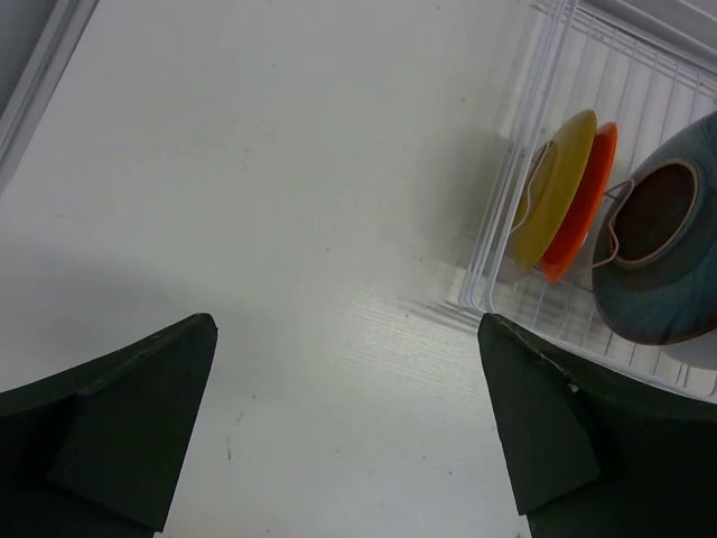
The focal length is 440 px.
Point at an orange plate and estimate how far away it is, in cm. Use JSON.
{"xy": [585, 207], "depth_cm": 32.6}
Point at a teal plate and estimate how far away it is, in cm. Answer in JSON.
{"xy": [661, 252], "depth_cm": 33.9}
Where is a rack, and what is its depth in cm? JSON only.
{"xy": [510, 168], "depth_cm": 46.4}
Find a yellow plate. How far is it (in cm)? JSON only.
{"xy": [556, 185], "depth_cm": 33.3}
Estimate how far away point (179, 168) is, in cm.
40.6
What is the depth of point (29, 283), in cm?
37.2
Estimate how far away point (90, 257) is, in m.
0.384
